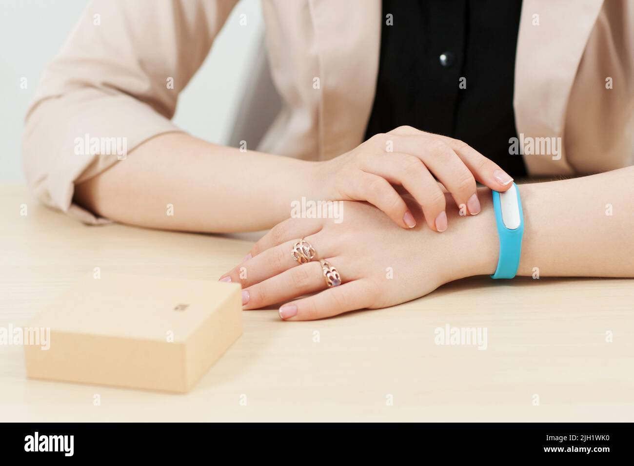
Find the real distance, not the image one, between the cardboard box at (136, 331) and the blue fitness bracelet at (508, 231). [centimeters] The Euclidean distance from the cardboard box at (136, 331) to the blue fitness bracelet at (508, 231) measures 24.4 centimeters.
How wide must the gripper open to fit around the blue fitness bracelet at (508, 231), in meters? The span of the blue fitness bracelet at (508, 231) from edge to edge is 0.015 meters.
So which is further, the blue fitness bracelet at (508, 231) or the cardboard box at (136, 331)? Depth comparison of the blue fitness bracelet at (508, 231) and the cardboard box at (136, 331): the farther is the blue fitness bracelet.
